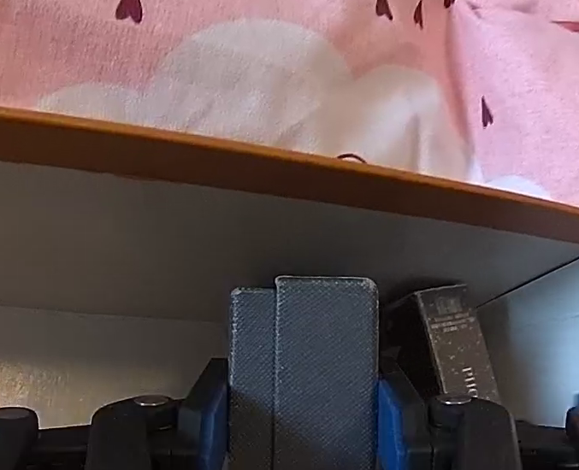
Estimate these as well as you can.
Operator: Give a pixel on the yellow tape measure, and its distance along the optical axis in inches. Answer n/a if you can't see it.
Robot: n/a
